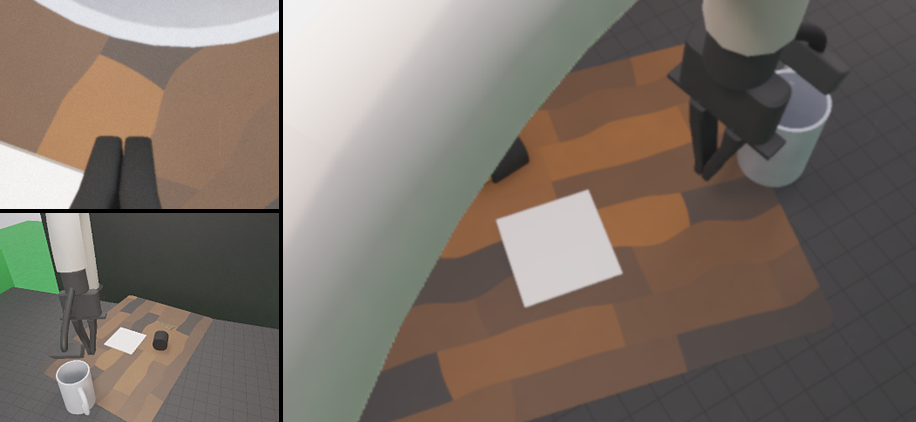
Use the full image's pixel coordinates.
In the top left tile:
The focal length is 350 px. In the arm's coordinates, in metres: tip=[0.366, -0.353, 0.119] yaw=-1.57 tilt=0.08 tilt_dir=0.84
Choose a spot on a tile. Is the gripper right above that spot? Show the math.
Tile: at (27, 195)
Going straight down, the gripper lands at: (146, 49)
Offset right in the image ≈ -0.080 m
Offset up in the image ≈ -0.114 m
Image right, in the arm's axes = (cos(yaw), sin(yaw)) = (cos(-1.57), sin(-1.57)) = (0.001, -1.000)
Image up, in the arm's axes = (-sin(yaw), cos(yaw)) = (1.000, 0.001)
Move = offset right × image right + offset up × image up = -0.080 × (0.001, -1.000) + (-0.114) × (1.000, 0.001) = (-0.114, 0.080) m
Target = tip + move = (0.366, -0.353) + (-0.114, 0.080) = (0.252, -0.273) m
Distance to move = √((-0.114)² + 0.080²) = 0.139 m
Lined up (within 0.02 m)? 0.139 ≥ 0.02, so no
